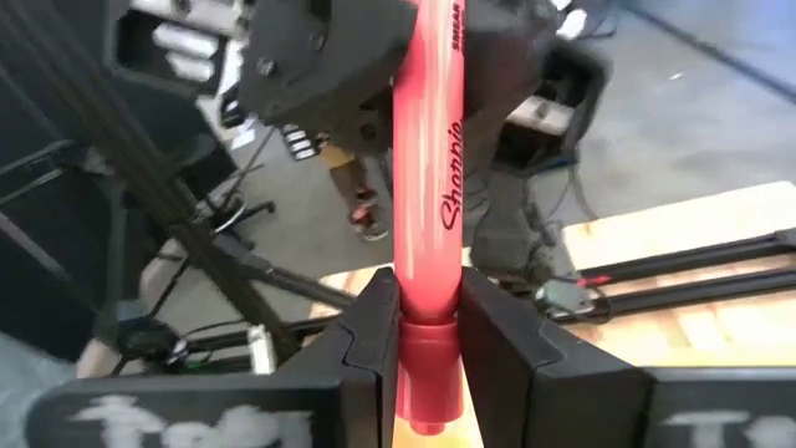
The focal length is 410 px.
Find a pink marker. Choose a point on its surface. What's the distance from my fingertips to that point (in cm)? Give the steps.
Where the fingertips would meet: pixel (434, 289), depth ≈ 10.9 cm
Pink marker: pixel (429, 79), depth ≈ 9.1 cm
Ahead = object depth - fingertip depth = 9.1 - 10.9 = -1.8 cm
Right of the fingertips ≈ -0.3 cm
Down from the fingertips ≈ -5.0 cm
Distance = sqrt(ahead^2 + right^2 + down^2) = sqrt((-1.8)^2 + (-0.3)^2 + (-5.0)^2) = 5.3 cm
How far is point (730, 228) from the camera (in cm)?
56.1
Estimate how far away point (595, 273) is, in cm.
56.1
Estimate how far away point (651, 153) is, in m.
2.031
